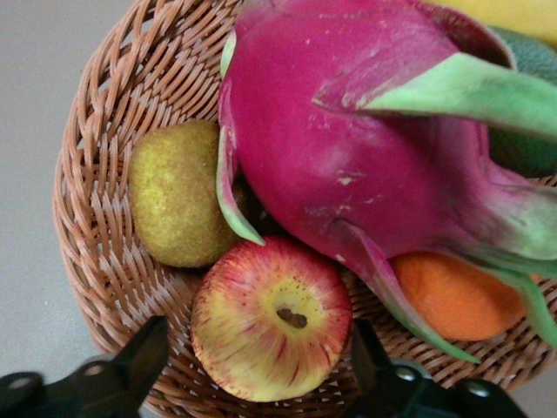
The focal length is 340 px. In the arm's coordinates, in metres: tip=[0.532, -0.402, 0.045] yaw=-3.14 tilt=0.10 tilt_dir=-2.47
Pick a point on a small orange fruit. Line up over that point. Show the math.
Small orange fruit: pixel (452, 292)
Spot straight below the gripper: (260, 340)
Error right in the image ≈ 0.082 m
Error up in the image ≈ 0.027 m
Image right, in the arm's axes = (cos(yaw), sin(yaw)) = (cos(-3.14), sin(-3.14)) = (-1.000, -0.002)
Image up, in the arm's axes = (-sin(yaw), cos(yaw)) = (0.002, -1.000)
Move = error right * image right + error up * image up = 0.082 * (-1.000, -0.002) + 0.027 * (0.002, -1.000) = (-0.082, -0.027) m
New position = tip + move = (0.532, -0.402) + (-0.082, -0.027) = (0.450, -0.429) m
Distance to move = sqrt((-0.082)^2 + (-0.027)^2) = 0.086 m
Lined up to begin with (within 0.02 m)? 0.086 >= 0.02, so no
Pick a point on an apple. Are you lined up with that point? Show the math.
Apple: pixel (258, 349)
Spot straight below the gripper: (260, 340)
Error right in the image ≈ -0.001 m
Error up in the image ≈ 0.011 m (measured in the arm's xy plane; from this camera angle, the point appears below the landing spot)
Image right, in the arm's axes = (cos(yaw), sin(yaw)) = (cos(-3.14), sin(-3.14)) = (-1.000, -0.002)
Image up, in the arm's axes = (-sin(yaw), cos(yaw)) = (0.002, -1.000)
Move = error right * image right + error up * image up = -0.001 * (-1.000, -0.002) + 0.011 * (0.002, -1.000) = (0.001, -0.011) m
New position = tip + move = (0.532, -0.402) + (0.001, -0.011) = (0.533, -0.413) m
Distance to move = sqrt(0.001^2 + (-0.011)^2) = 0.011 m
Lined up (within 0.02 m)? 0.011 < 0.02, so yes
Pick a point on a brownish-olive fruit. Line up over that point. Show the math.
Brownish-olive fruit: pixel (179, 192)
Spot straight below the gripper: (260, 340)
Error right in the image ≈ -0.032 m
Error up in the image ≈ 0.072 m
Image right, in the arm's axes = (cos(yaw), sin(yaw)) = (cos(-3.14), sin(-3.14)) = (-1.000, -0.002)
Image up, in the arm's axes = (-sin(yaw), cos(yaw)) = (0.002, -1.000)
Move = error right * image right + error up * image up = -0.032 * (-1.000, -0.002) + 0.072 * (0.002, -1.000) = (0.032, -0.072) m
New position = tip + move = (0.532, -0.402) + (0.032, -0.072) = (0.564, -0.474) m
Distance to move = sqrt(0.032^2 + (-0.072)^2) = 0.079 m
Lined up to begin with (within 0.02 m)? 0.079 >= 0.02, so no
